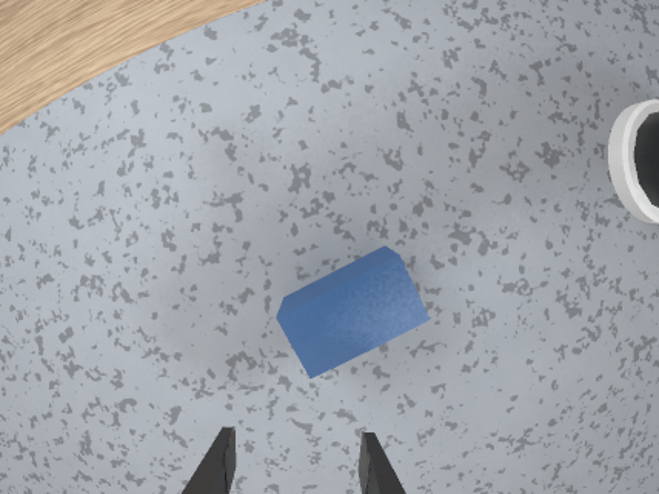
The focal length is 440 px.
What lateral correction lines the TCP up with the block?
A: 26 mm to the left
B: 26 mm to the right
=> B
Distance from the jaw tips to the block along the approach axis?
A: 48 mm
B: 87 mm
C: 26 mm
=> B
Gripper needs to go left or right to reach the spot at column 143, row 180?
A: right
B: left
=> B
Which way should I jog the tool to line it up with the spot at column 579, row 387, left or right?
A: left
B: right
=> B
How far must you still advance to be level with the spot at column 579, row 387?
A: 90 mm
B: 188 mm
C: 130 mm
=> C
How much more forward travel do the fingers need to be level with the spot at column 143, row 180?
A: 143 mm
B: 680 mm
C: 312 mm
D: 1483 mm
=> A
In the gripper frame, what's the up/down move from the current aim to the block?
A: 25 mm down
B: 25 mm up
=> B
